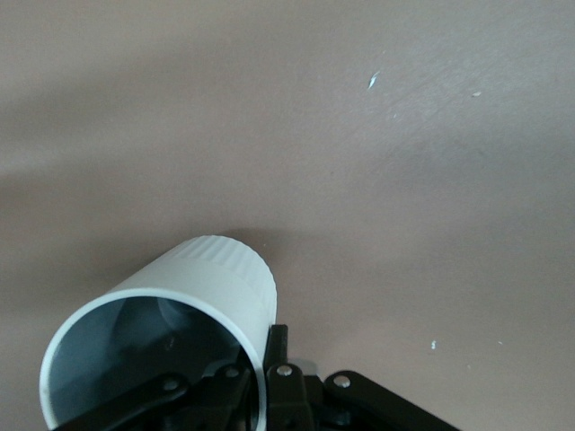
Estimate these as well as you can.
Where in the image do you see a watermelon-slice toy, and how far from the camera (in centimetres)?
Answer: no watermelon-slice toy in this image
Measure the straight-line distance from pixel x=207, y=80 to pixel x=149, y=324. A rough figure will do.
Answer: approximately 15 centimetres
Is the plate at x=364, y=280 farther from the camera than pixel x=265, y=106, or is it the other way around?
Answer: no plate visible
Camera distance of the cup at x=201, y=286? A rough figure will do.
Answer: approximately 14 centimetres
